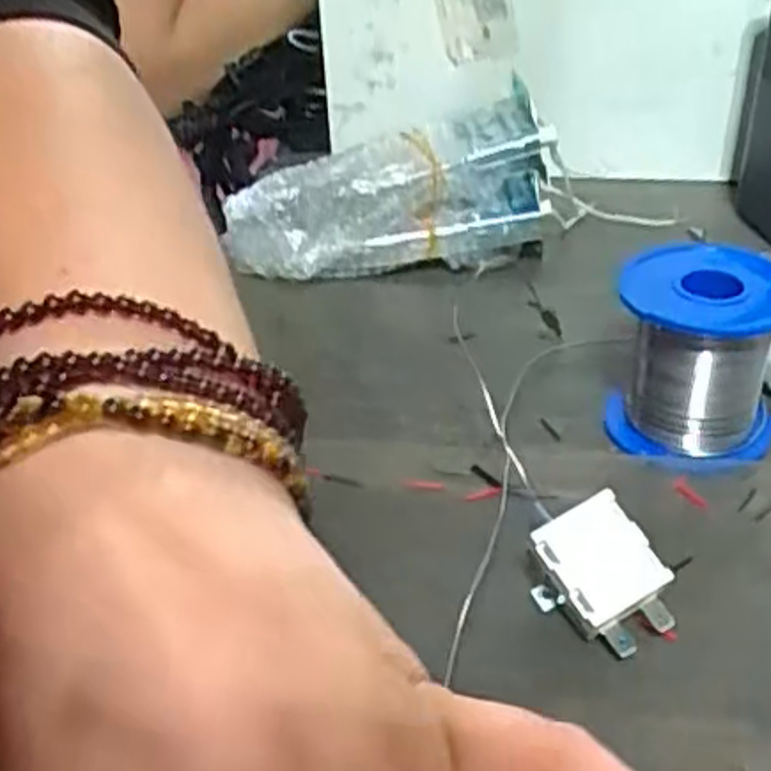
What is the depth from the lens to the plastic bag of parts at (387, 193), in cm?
48.0
